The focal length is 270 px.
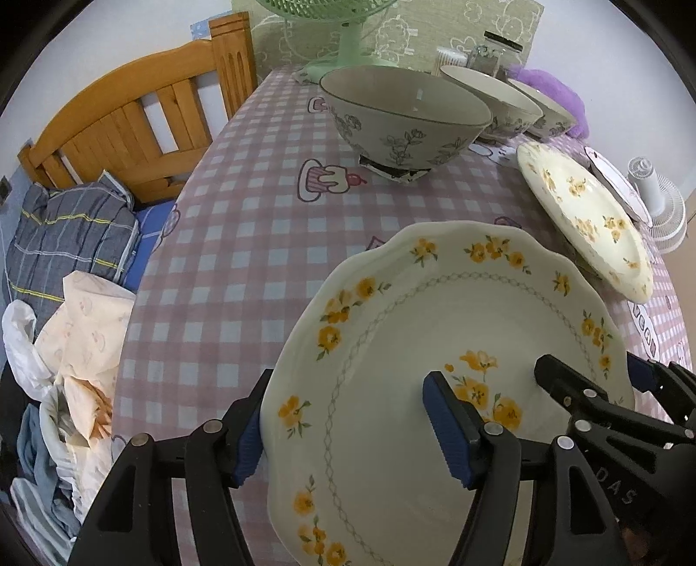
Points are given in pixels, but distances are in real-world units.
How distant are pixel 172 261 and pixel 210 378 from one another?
0.286 ft

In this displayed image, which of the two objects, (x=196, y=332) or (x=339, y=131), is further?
(x=339, y=131)

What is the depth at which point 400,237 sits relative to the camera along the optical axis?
0.120m

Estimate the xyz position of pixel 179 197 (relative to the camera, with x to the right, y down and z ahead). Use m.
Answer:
(-0.145, -0.090, 0.179)

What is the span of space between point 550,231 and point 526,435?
0.582 ft

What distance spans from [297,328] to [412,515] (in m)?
0.099

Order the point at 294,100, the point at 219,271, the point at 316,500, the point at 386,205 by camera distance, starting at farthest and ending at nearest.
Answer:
the point at 294,100 > the point at 386,205 > the point at 219,271 > the point at 316,500

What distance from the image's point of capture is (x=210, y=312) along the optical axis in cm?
13.9

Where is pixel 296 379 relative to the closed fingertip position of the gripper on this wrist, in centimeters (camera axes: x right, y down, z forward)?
(-2.0, -0.7, -3.7)

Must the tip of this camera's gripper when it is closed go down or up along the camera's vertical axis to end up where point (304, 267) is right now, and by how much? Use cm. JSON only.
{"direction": "up", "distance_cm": 5.6}

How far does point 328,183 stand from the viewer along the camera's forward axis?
0.613 ft

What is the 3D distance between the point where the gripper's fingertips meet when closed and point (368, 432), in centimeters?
3.3

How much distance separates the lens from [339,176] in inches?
7.52

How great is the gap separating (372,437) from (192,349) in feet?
0.345

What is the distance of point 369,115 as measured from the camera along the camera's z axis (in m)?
0.121

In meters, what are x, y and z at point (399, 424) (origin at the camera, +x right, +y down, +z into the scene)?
(0.022, 0.054, 0.110)

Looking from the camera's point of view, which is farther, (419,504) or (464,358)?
(464,358)

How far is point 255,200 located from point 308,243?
0.059m

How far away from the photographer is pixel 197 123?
432 mm

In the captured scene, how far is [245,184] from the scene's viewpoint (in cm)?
18.4

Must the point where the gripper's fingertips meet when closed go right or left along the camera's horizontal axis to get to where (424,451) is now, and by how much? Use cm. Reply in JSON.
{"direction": "right", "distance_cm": 3.4}

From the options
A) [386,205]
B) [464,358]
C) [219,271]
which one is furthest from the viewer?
[386,205]

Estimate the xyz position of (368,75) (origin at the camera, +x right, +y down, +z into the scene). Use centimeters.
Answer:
(1.5, -19.1, 16.3)

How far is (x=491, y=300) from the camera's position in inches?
5.36

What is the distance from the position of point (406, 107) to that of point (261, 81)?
16.87 inches

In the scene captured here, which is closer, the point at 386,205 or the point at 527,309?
the point at 527,309

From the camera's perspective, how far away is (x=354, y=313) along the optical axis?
0.114m
